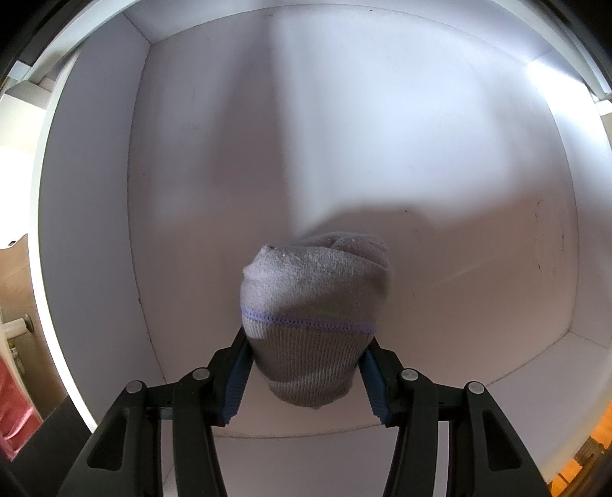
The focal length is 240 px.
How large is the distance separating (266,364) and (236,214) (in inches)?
3.17

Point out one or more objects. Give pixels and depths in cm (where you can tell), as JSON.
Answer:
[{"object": "white box", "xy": [95, 229]}, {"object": "rolled grey sock", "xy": [314, 298], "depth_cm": 9.3}]

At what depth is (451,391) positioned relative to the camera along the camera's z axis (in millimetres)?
65

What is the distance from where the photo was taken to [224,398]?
0.068 meters

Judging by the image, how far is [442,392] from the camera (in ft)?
0.215

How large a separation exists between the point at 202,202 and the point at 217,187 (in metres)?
0.013

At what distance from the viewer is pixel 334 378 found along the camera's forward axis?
3.85 inches

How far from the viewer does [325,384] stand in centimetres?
9.8

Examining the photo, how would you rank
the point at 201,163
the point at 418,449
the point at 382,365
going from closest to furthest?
1. the point at 418,449
2. the point at 382,365
3. the point at 201,163

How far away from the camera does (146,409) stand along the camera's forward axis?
0.055 m

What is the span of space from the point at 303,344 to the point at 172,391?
0.056 meters

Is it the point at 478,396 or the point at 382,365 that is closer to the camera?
the point at 478,396

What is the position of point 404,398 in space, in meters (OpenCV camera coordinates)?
(0.035, 0.048, 0.067)

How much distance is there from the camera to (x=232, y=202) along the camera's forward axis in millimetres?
125

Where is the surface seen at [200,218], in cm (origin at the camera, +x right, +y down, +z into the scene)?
(-6.0, -2.6, 12.6)

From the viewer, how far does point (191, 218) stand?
12.6 centimetres

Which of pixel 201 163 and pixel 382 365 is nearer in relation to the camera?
pixel 382 365

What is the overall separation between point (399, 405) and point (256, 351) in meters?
0.065
